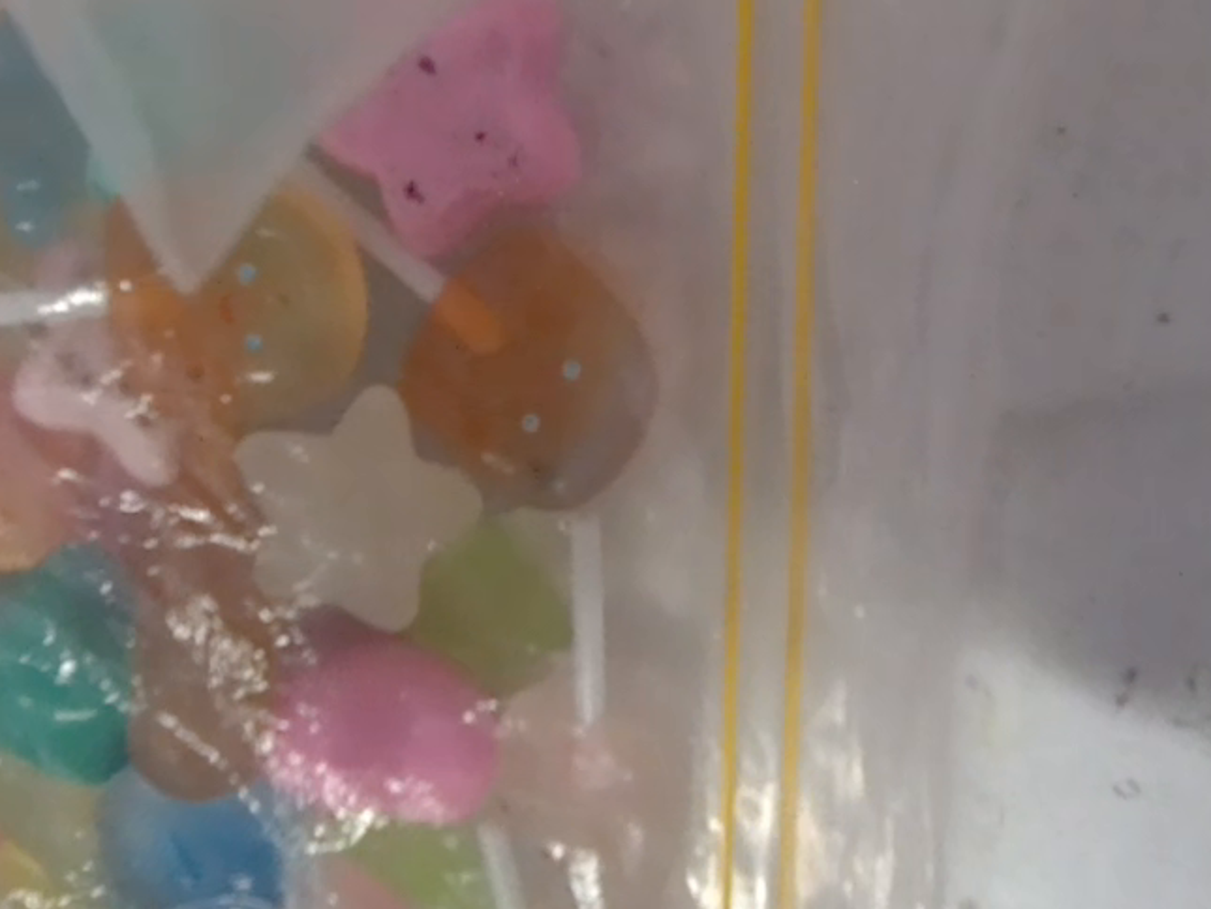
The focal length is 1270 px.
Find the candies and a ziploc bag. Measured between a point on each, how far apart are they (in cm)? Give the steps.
Candies: pixel (29, 673), depth: about 12.8 cm
Ziploc bag: pixel (868, 355), depth: about 11.5 cm
Difference across the image: about 8.8 cm
Depth difference = 12.8 - 11.5 = 1.3 cm
Total distance = sqrt(difference across the image^2 + depth difference^2) = sqrt(8.8^2 + 1.3^2) = 8.9 cm
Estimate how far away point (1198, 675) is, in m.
0.11
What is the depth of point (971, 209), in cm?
11.0
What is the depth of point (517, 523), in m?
0.12
